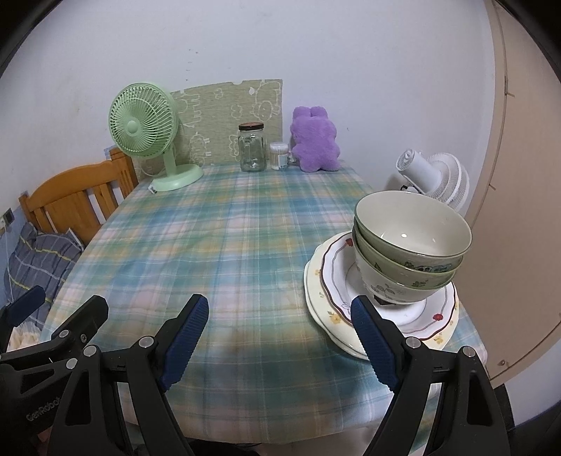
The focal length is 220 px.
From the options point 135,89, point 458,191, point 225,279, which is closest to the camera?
point 225,279

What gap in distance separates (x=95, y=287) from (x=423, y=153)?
1138 mm

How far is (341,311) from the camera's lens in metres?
0.202

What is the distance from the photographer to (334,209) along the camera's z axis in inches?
17.49

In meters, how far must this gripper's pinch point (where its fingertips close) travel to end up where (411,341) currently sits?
0.080

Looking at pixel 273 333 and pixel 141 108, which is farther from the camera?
pixel 141 108

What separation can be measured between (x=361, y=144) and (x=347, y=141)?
0.185 ft

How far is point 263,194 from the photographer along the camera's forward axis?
0.501 m

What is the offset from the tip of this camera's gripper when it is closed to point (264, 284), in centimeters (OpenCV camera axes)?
(-2.1, 2.4, 16.4)

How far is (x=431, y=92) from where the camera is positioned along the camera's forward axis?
1.798 ft

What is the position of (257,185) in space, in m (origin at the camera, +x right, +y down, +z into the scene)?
(-0.056, -0.140, 0.541)

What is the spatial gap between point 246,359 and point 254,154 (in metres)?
0.523

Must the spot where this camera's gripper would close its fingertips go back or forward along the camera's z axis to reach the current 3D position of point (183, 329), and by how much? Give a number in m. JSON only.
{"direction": "back", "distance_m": 0.049}

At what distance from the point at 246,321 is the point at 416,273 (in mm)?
193

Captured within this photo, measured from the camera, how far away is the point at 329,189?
521 mm

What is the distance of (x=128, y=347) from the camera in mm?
201

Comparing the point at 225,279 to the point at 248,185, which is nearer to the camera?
the point at 225,279

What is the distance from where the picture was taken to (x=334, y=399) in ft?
0.551

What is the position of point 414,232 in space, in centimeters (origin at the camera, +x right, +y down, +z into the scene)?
(16.3, -0.9, 22.3)

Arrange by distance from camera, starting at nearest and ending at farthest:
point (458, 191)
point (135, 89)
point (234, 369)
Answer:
point (234, 369) < point (135, 89) < point (458, 191)

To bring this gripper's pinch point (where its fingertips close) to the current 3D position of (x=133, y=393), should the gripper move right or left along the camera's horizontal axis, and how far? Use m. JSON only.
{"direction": "left", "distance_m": 0.047}

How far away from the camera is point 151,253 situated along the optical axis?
344 mm

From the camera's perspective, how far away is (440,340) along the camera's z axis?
0.161m

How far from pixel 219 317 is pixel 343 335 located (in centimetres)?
15.0

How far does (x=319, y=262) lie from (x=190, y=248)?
221 millimetres

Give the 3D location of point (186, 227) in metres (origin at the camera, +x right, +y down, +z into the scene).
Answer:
(-0.183, -0.025, 0.402)
